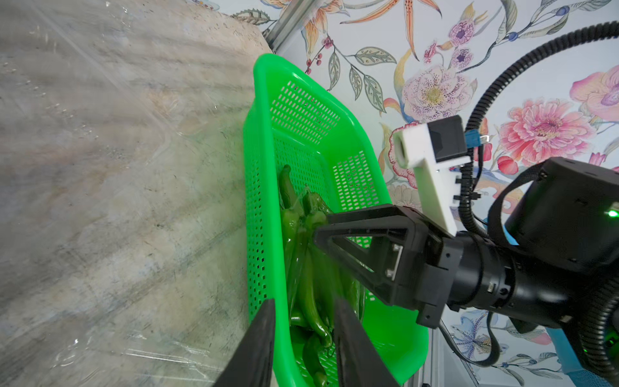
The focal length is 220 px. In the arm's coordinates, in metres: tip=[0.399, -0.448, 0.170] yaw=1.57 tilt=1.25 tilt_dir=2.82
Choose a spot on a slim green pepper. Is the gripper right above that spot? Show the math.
Slim green pepper: pixel (287, 188)
Where the gripper would land: (180, 338)
Offset right in the image ≈ 0.070 m
Offset up in the image ≈ 0.163 m
Image right, in the arm's axes = (cos(yaw), sin(yaw)) = (cos(1.57), sin(1.57)) = (0.001, 1.000)
Image up, in the arm's axes = (-sin(yaw), cos(yaw)) = (-1.000, 0.001)
Move = offset right × image right + offset up × image up = 0.070 × (0.001, 1.000) + 0.163 × (-1.000, 0.001) = (-0.163, 0.070) m
New position = tip + move = (0.399, -0.448) + (-0.163, 0.070) = (0.236, -0.378) m
Distance to move = √((-0.163)² + 0.070²) = 0.177 m
Lined up (within 0.02 m)? 0.177 ≥ 0.02, so no
